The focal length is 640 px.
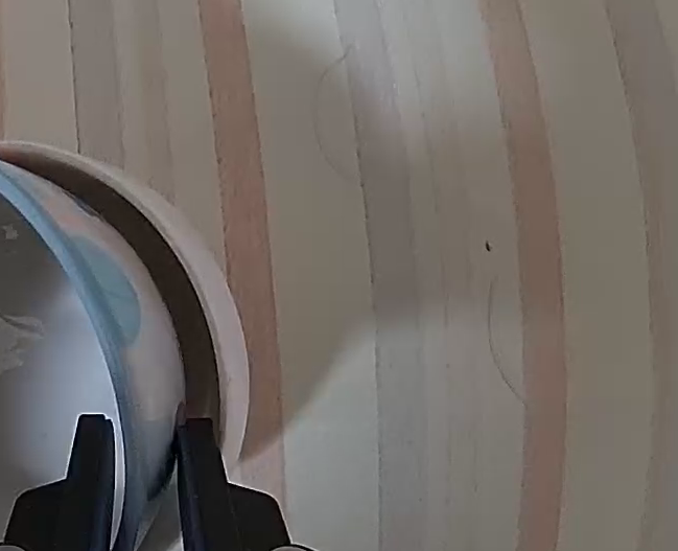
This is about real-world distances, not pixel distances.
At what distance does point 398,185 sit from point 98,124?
9.1 centimetres

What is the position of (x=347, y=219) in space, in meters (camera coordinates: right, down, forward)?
(0.002, -0.015, 0.175)

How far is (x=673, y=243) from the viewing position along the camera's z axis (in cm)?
16.4

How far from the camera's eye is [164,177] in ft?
0.592

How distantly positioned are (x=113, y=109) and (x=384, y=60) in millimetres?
82

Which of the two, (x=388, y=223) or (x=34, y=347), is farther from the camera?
(x=388, y=223)

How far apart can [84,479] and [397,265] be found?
0.107 meters

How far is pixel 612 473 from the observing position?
0.167m

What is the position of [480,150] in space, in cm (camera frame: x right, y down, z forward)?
(3.9, -3.3, 17.0)

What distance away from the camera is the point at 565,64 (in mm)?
166

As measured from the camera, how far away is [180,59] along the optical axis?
7.04 inches

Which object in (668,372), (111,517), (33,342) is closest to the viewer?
(111,517)

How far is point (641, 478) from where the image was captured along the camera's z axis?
6.56 inches

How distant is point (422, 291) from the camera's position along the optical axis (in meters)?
0.173

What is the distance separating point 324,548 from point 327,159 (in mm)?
110

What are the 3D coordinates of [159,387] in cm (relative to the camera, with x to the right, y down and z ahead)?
(-3.0, 1.9, 10.4)

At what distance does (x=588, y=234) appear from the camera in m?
0.167

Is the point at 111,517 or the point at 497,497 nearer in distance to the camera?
the point at 111,517

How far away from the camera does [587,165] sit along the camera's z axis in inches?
6.57

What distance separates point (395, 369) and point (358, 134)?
2.51 inches

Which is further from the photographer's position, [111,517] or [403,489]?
[403,489]

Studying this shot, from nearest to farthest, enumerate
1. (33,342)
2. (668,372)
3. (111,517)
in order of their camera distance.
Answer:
(111,517), (33,342), (668,372)

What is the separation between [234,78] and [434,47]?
5.8cm
